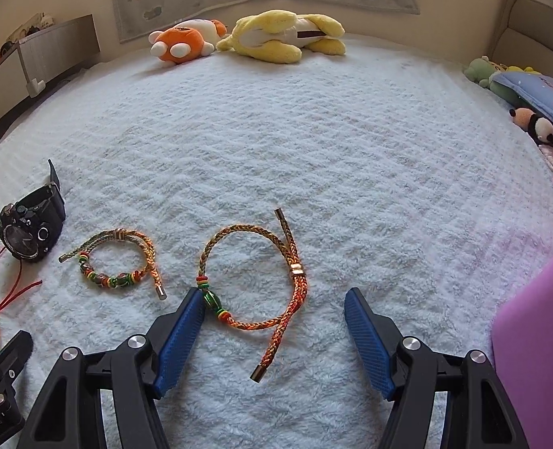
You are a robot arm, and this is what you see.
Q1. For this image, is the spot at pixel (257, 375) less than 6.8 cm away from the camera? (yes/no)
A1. No

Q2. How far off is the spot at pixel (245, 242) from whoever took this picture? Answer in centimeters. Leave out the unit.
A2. 13.5

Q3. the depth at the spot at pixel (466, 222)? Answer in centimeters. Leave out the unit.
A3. 14.7

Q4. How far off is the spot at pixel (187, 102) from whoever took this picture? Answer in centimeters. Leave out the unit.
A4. 25.9

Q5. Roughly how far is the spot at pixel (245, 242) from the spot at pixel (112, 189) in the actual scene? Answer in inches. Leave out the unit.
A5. 4.9

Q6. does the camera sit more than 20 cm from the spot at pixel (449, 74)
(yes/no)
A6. Yes

